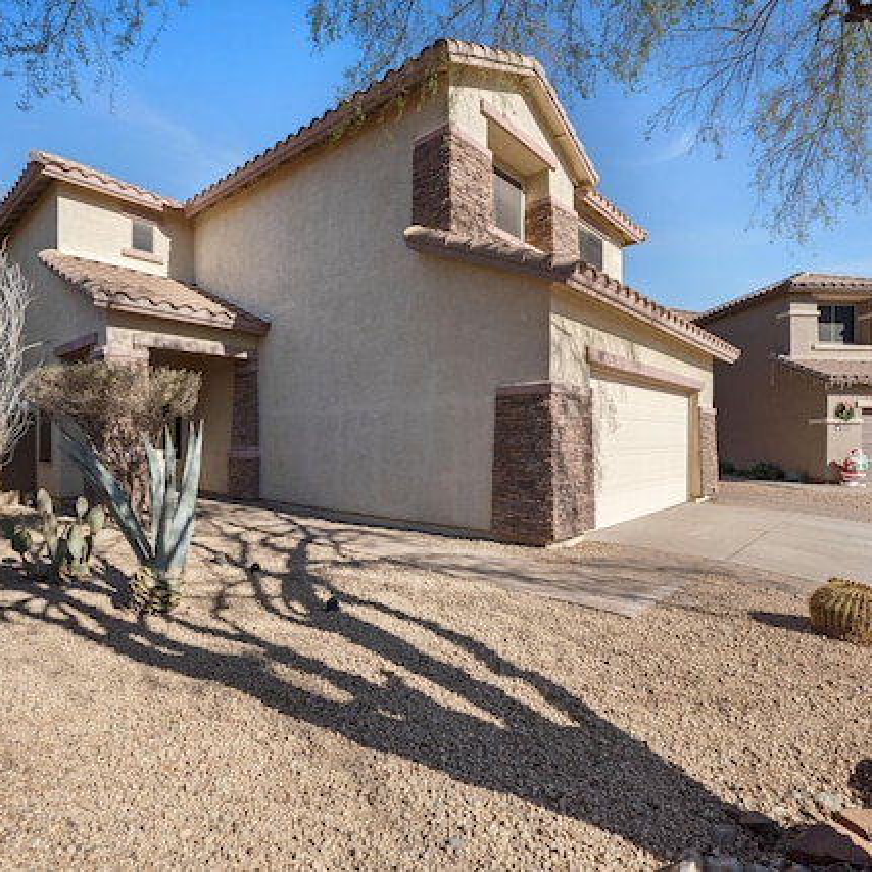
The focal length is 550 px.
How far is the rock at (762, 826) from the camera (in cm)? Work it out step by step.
Edge pixels: (734, 812), (783, 837)
Physical span ≈ 24.9 cm
Span in pixels = √((783 − 734)² + (837 − 812)²) = 55 px
Depth = focal length × physical span ÷ span in pixels = 550 × 24.9 ÷ 55 = 249.0 cm
